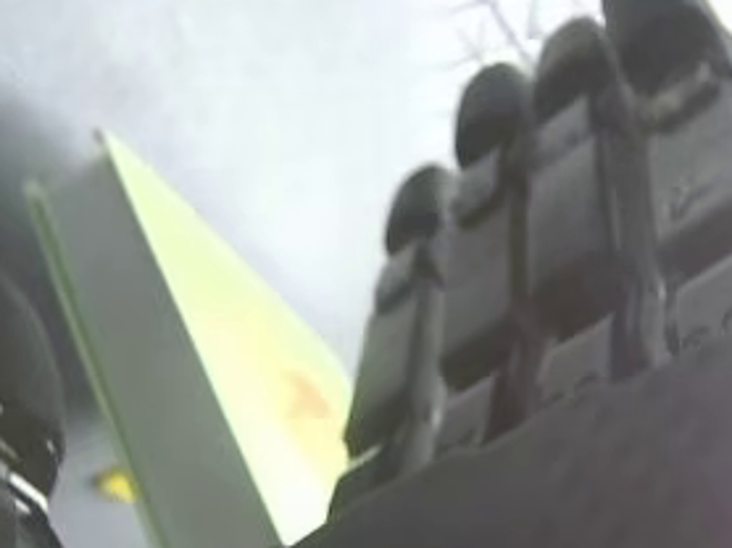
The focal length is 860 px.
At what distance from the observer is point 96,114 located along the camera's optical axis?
0.280 metres

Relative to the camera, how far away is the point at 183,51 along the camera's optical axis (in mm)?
275

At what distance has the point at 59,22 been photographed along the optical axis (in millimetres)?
251

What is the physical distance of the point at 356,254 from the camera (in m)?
0.393

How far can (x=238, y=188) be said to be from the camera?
330 millimetres

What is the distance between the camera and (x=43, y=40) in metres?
0.254

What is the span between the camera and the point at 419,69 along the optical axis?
1.049 ft

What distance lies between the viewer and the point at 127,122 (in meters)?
0.288

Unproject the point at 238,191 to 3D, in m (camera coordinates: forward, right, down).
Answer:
(0.332, -0.048, -0.031)

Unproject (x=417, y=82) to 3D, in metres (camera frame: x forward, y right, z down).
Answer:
(0.324, 0.019, -0.071)

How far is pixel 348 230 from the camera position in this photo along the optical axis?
0.377m
